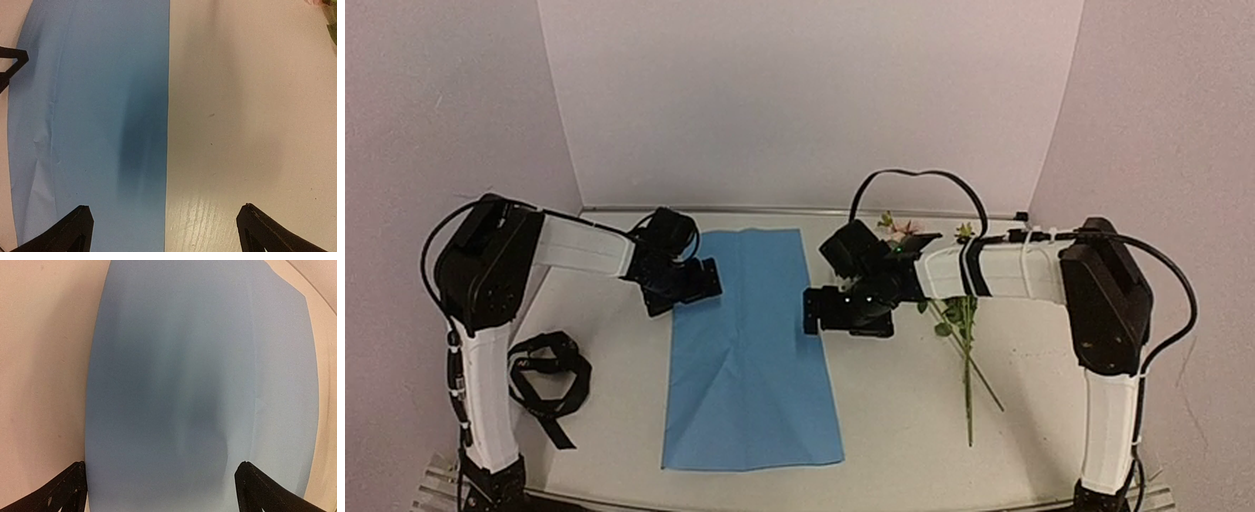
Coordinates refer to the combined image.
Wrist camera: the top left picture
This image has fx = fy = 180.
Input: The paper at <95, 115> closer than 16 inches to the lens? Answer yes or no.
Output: Yes.
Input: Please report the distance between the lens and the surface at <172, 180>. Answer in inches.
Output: 6.2
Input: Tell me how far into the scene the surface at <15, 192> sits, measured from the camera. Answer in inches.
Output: 8.5
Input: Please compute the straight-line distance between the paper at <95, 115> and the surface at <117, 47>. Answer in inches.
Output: 3.0
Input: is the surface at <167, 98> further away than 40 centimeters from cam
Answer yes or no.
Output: No.
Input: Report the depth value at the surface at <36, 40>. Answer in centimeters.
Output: 21.5
